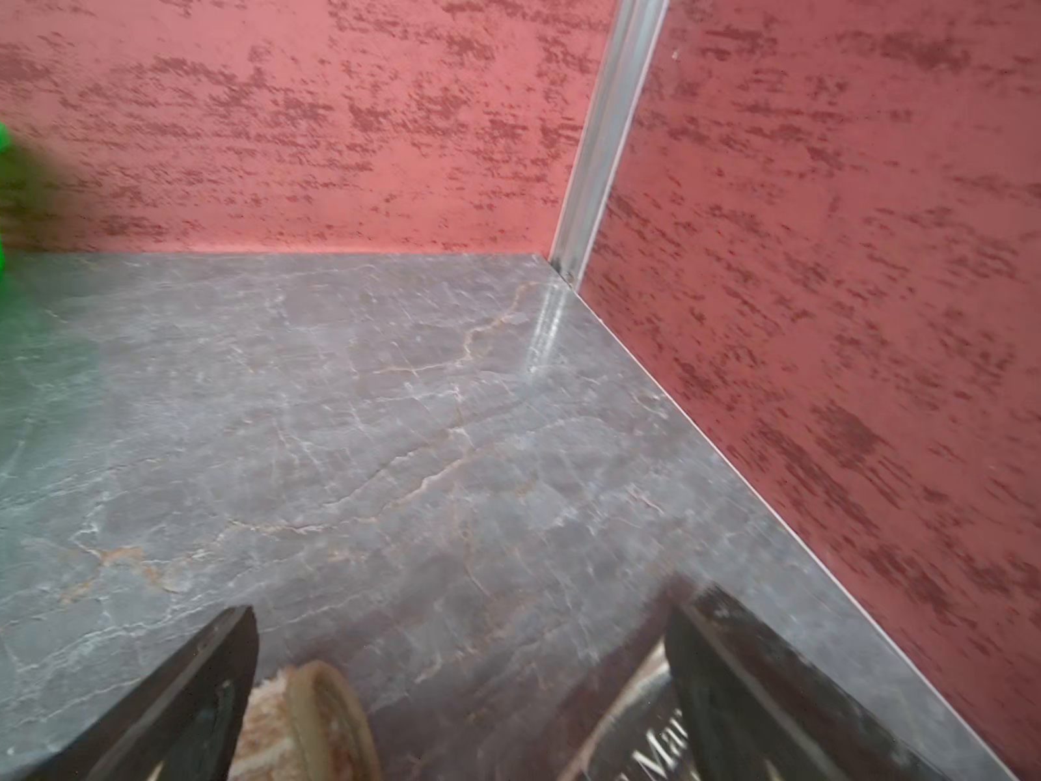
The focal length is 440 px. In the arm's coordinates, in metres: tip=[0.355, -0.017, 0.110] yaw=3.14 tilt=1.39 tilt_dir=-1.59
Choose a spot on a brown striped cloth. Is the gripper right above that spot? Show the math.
Brown striped cloth: pixel (312, 717)
Going straight down, the gripper lands at: (430, 779)
Error right in the image ≈ -0.037 m
Error up in the image ≈ 0.002 m
Image right, in the arm's axes = (cos(yaw), sin(yaw)) = (cos(3.14), sin(3.14)) = (-1.000, 0.002)
Image up, in the arm's axes = (-sin(yaw), cos(yaw)) = (-0.002, -1.000)
Move = error right · image right + error up · image up = -0.037 · (-1.000, 0.002) + 0.002 · (-0.002, -1.000) = (0.037, -0.002) m
Goal = tip + move = (0.355, -0.017) + (0.037, -0.002) = (0.392, -0.019) m
Distance to move = √(0.037² + (-0.002)²) = 0.037 m
Lined up (within 0.02 m)? 0.037 ≥ 0.02, so no
